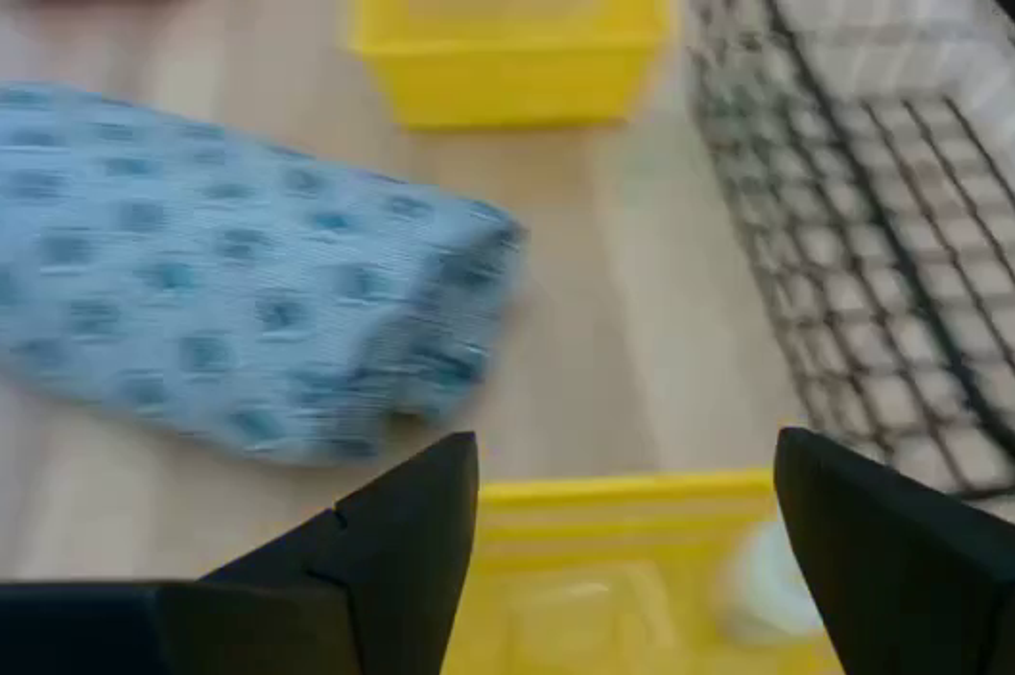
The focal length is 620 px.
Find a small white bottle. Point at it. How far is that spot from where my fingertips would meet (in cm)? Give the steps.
Where the fingertips would meet: pixel (624, 454), depth: about 10.9 cm
Small white bottle: pixel (770, 583), depth: about 18.6 cm
Ahead = object depth - fingertip depth = 18.6 - 10.9 = 7.7 cm
Right of the fingertips: about 5.1 cm
Down from the fingertips: about 5.2 cm
Total distance = sqrt(ahead^2 + right^2 + down^2) = sqrt(7.7^2 + 5.1^2 + 5.2^2) = 10.6 cm
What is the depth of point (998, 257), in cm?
30.6
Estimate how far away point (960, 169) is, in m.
0.338
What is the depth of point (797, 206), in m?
0.319
